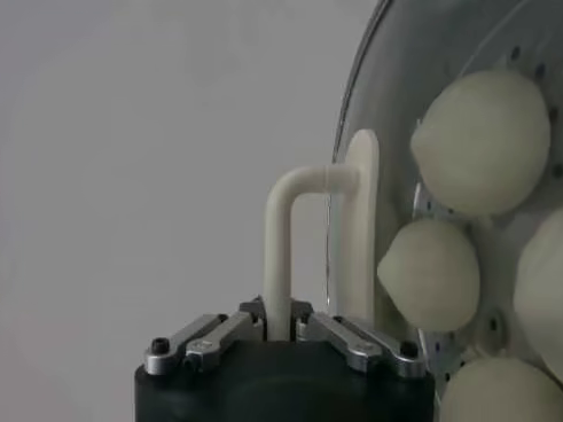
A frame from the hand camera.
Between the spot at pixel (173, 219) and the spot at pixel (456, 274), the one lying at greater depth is the spot at pixel (173, 219).
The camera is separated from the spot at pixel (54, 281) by 47.8 centimetres.
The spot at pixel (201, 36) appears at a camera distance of 47.6 centimetres.
